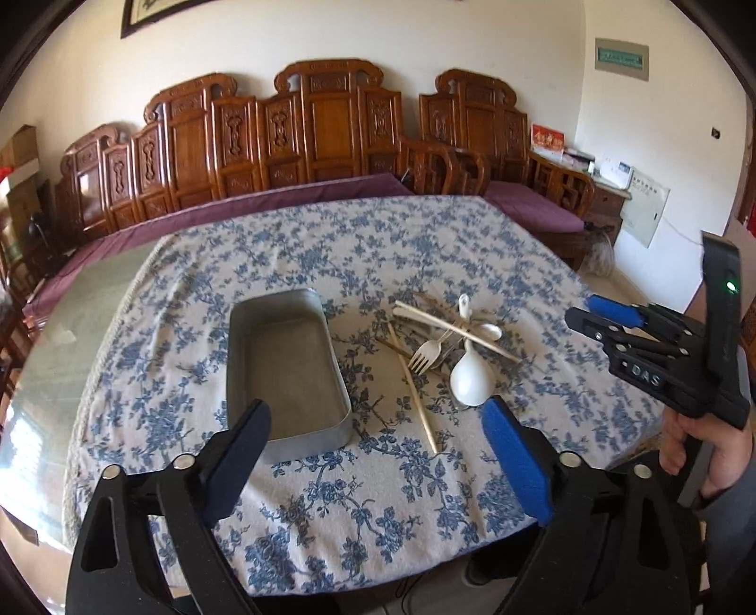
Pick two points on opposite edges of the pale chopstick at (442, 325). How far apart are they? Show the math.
Actual span ≈ 15.8 cm
Edges: (399, 308), (503, 349)
Span in pixels = sqrt((503 - 399)^2 + (349 - 308)^2) = 112 px
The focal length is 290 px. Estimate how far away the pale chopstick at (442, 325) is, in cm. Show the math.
Distance = focal length * actual span / span in pixels = 290 * 15.8 / 112 = 40.9 cm
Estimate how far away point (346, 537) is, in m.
0.211
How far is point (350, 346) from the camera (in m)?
0.383
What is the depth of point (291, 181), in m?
1.234
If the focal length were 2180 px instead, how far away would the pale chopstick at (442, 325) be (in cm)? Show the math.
Distance = focal length * actual span / span in pixels = 2180 * 15.8 / 112 = 307.5 cm
